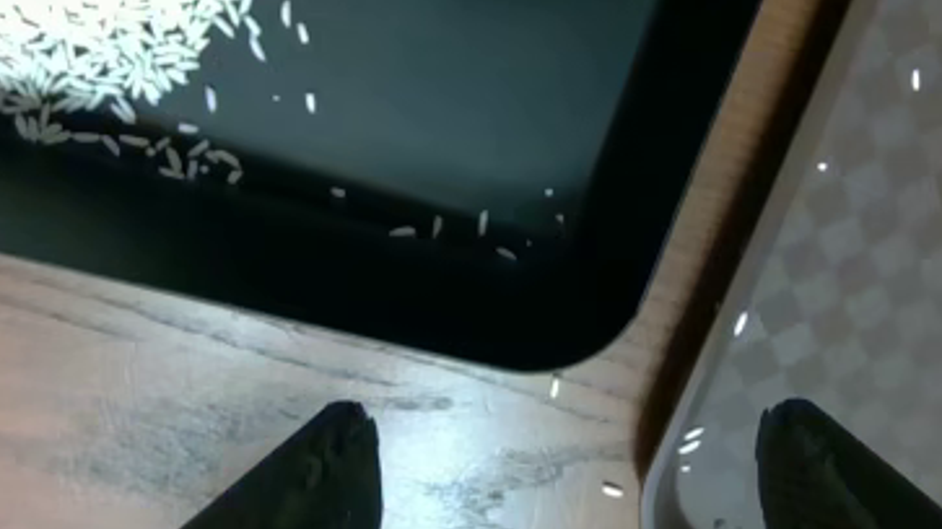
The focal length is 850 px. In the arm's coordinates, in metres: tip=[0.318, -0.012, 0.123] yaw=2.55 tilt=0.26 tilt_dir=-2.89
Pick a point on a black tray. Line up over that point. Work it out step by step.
Black tray: at (517, 58)
Spot straight below the gripper: (470, 148)
Gap right in the image ≈ 0.012 m
Gap up in the image ≈ 0.024 m
Image right, in the arm's axes = (cos(yaw), sin(yaw)) = (cos(2.55), sin(2.55)) = (-0.830, 0.558)
Image up, in the arm's axes = (-sin(yaw), cos(yaw)) = (-0.558, -0.830)
Move = gap right · image right + gap up · image up = 0.012 · (-0.830, 0.558) + 0.024 · (-0.558, -0.830) = (-0.023, -0.013) m
Goal = tip + move = (0.318, -0.012) + (-0.023, -0.013) = (0.295, -0.025) m
Length of the move = √((-0.023)² + (-0.013)²) = 0.026 m
Lined up before moving (within 0.02 m)? 0.026 ≥ 0.02, so no
